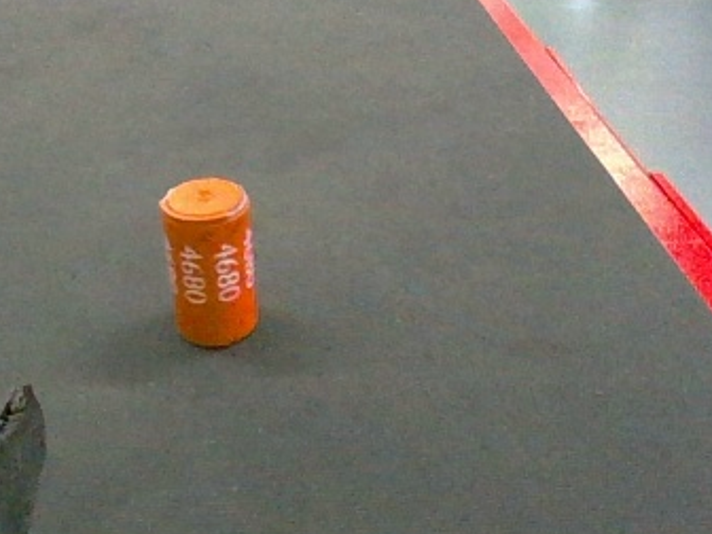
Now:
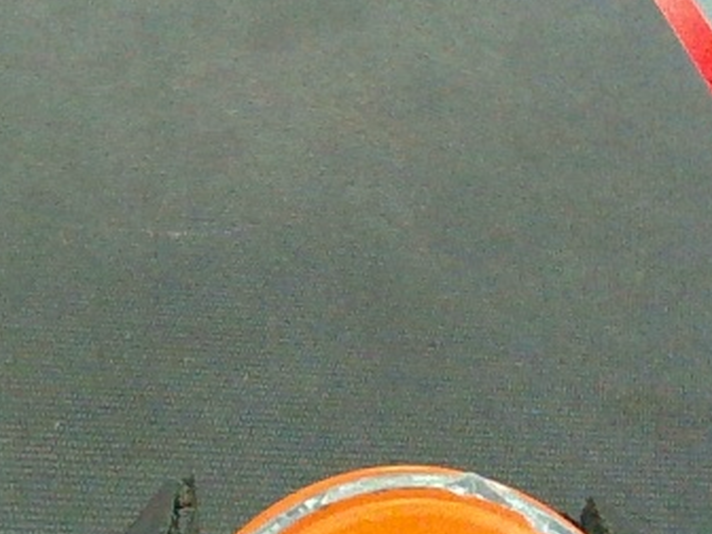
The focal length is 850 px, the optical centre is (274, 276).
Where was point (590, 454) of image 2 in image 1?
[495, 372]
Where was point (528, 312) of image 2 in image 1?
[457, 302]
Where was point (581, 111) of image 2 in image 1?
[501, 185]
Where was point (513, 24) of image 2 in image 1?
[454, 138]
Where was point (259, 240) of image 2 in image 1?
[274, 279]
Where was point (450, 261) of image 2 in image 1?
[403, 279]
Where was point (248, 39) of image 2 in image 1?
[263, 168]
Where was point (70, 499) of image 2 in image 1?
[163, 417]
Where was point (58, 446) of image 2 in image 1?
[153, 392]
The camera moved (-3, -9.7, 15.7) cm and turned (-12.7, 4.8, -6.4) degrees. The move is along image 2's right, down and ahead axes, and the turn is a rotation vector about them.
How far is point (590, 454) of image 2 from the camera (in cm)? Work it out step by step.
In image 1: (495, 372)
Lens distortion: small
Without the rotation = (495, 372) rotated by (12.7, -4.8, 6.4) degrees = (418, 203)
Disparity in y = 203 - 454 = -251 px
Pixels from centre = 203 - 276 = -73 px
Depth = (focal length * move down - pixels from centre * move ahead) / disparity = (850 * (-9.7) - (-73) * 15.7) / (-251) = (-8245 - (-1146.1)) / (-251) = -7098.9 / (-251) = 28.3 cm
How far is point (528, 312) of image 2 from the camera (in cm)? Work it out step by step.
In image 1: (457, 302)
Lens distortion: small
Without the rotation = (457, 302) rotated by (12.7, -4.8, 6.4) degrees = (392, 129)
Disparity in y = 129 - 312 = -183 px
Pixels from centre = 129 - 276 = -147 px
Depth = (focal length * move down - pixels from centre * move ahead) / disparity = (850 * (-9.7) - (-147) * 15.7) / (-183) = (-8245 - (-2307.9)) / (-183) = -5937.1 / (-183) = 32.4 cm
